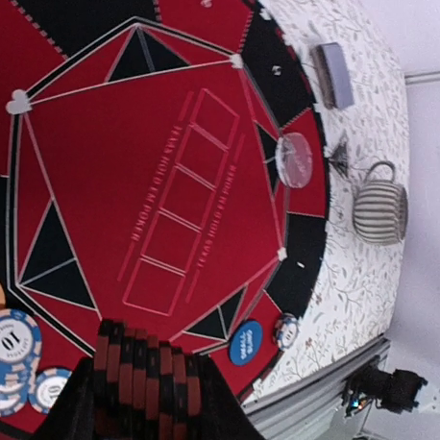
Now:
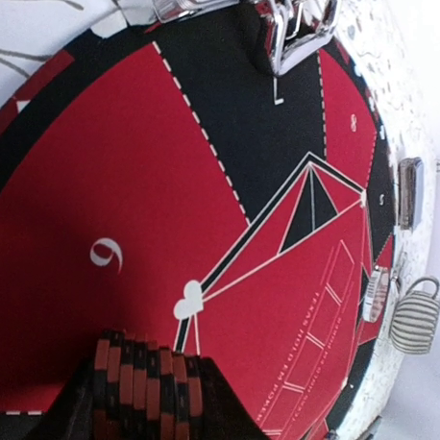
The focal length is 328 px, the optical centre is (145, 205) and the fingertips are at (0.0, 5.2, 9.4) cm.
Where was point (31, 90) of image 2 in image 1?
out of view
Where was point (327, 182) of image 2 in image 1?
[167, 40]
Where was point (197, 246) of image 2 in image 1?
[20, 69]
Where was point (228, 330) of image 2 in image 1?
[63, 133]
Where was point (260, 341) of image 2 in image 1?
[105, 149]
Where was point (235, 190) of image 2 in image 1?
[51, 37]
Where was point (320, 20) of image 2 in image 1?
out of view
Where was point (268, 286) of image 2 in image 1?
[99, 105]
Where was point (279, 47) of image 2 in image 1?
out of view
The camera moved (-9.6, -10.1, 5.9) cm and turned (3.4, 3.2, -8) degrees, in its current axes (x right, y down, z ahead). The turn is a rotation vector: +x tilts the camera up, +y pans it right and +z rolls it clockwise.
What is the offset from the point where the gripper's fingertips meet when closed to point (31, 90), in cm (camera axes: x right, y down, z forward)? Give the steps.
Match in image 1: out of view, so can't triangulate
Depth by eye ≈ 8.6 cm
Right of the camera ≈ -3.2 cm
Down from the camera ≈ -3.3 cm
From the fingertips = (right, down, depth) − fingertips = (-3.2, -3.3, 8.6) − (0.0, 5.2, 9.4) = (-3.2, -8.5, -0.8) cm
Between the fingers? no
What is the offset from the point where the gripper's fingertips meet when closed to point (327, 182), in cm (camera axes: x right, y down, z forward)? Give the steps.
Match in image 1: (167, 40)
Lens distortion: too large to triangulate
Depth by eye ≈ 18.7 cm
Right of the camera ≈ 11.6 cm
Down from the camera ≈ -1.5 cm
From the fingertips = (right, down, depth) − fingertips = (11.6, -1.5, 18.7) − (0.0, 5.2, 9.4) = (11.6, -6.7, 9.3) cm
Between the fingers? no
